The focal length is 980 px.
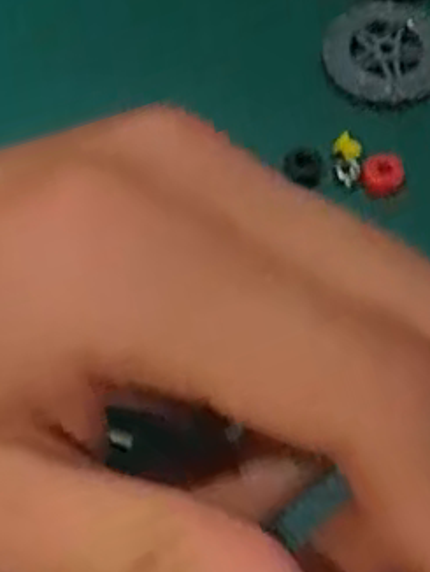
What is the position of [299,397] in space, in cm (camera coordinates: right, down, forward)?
(1.0, 1.4, 12.2)

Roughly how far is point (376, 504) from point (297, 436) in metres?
0.013

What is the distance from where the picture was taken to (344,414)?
122 millimetres

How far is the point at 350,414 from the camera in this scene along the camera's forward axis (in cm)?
12.2

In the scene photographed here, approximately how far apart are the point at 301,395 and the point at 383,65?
0.179 m

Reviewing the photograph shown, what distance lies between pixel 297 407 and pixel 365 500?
0.049 feet

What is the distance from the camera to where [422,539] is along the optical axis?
4.87 inches

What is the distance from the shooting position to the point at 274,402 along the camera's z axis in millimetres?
122

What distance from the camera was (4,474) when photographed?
135mm

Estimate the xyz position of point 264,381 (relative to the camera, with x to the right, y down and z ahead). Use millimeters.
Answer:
(6, 12, 121)

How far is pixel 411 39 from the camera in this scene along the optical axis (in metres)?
0.283

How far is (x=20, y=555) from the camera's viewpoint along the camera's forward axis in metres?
0.132

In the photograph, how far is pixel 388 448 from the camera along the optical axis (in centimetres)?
12.2

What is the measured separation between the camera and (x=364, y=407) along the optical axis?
122mm

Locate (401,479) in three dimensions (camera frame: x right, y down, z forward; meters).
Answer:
(0.023, 0.024, 0.123)
